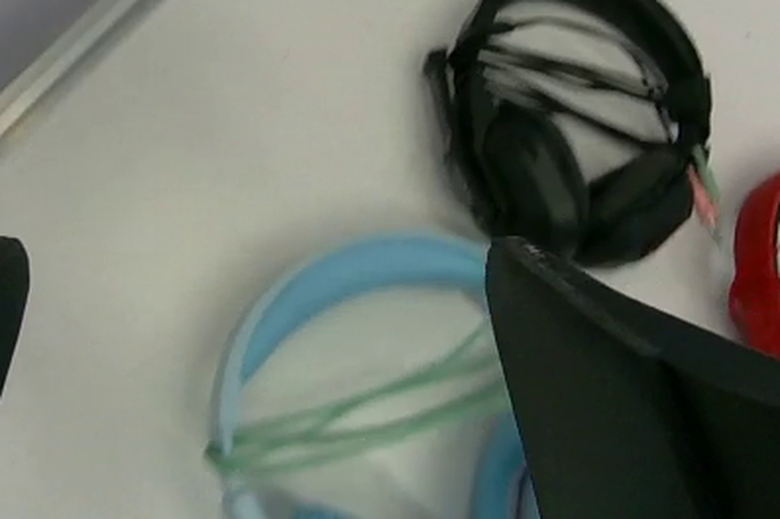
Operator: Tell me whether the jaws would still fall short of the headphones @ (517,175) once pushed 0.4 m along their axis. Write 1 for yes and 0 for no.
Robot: 0
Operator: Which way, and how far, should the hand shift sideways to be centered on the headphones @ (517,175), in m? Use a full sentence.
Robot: The lateral shift required before the jaws line up with the headphones @ (517,175) is 0.128 m to the right.
